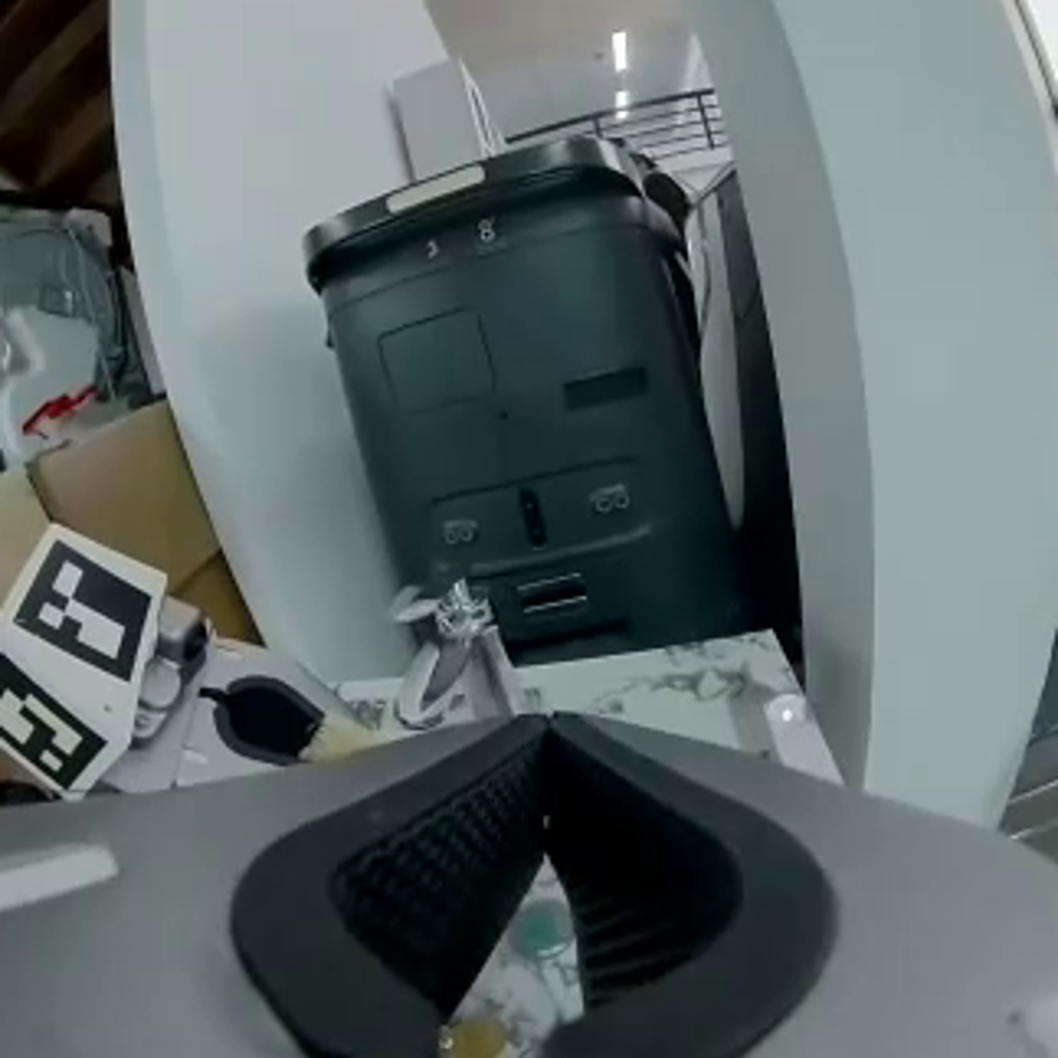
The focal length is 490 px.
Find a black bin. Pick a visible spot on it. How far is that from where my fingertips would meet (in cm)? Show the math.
Where the fingertips would meet: at (526, 718), depth ≈ 10.7 cm
Black bin: at (512, 401), depth ≈ 67.2 cm
Ahead = object depth − fingertip depth = 67.2 − 10.7 = 56.5 cm
Right of the fingertips ≈ -5.5 cm
Down from the fingertips ≈ -17.0 cm
Total distance = √(ahead² + right² + down²) = √(56.5² + (-5.5)² + (-17.0)²) = 59.3 cm
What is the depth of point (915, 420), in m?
0.32
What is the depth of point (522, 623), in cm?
75.7
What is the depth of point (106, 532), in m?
0.54
